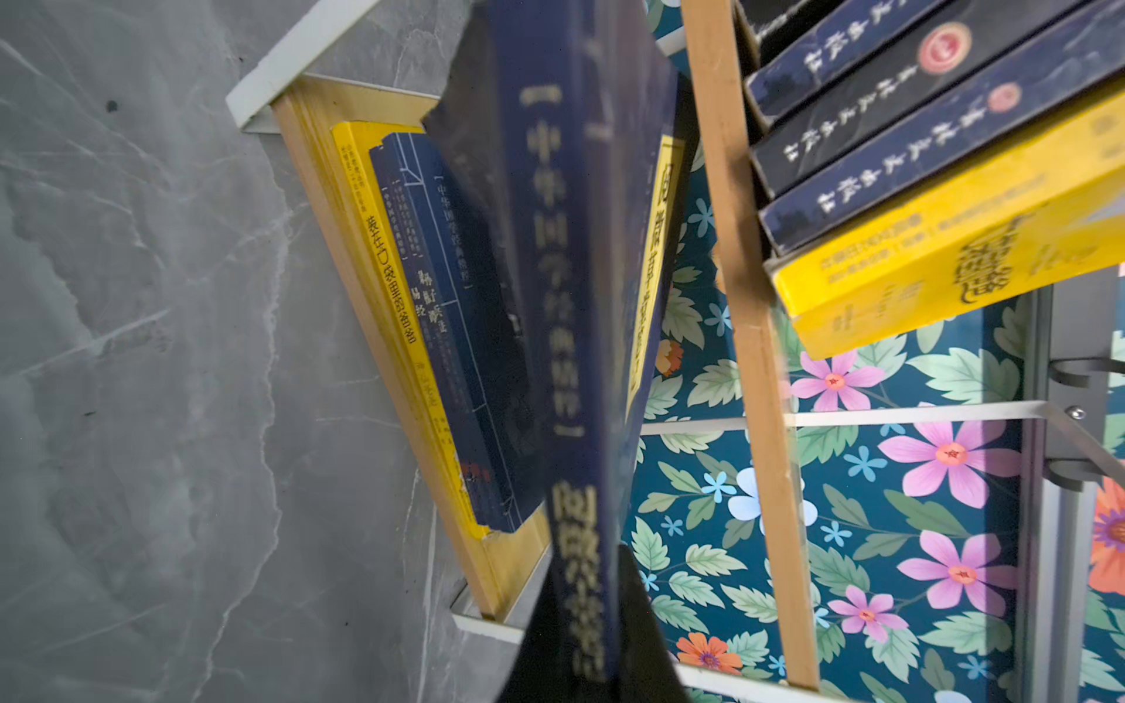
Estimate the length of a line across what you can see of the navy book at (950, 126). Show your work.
Physical size ≈ 1.3 cm
Edges: (936, 100), (966, 154)
Apparent size = √((966 - 936)² + (154 - 100)²) = 62 px
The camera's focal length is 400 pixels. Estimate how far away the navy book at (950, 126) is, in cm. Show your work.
Depth = focal length · physical size / apparent size = 400 · 1.3 / 62 = 8.4 cm
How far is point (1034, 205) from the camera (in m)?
0.08
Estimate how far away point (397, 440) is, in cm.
23.4
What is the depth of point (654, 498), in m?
0.49
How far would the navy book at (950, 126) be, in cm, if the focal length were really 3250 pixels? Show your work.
Depth = focal length · physical size / apparent size = 3250 · 1.3 / 62 = 68.1 cm
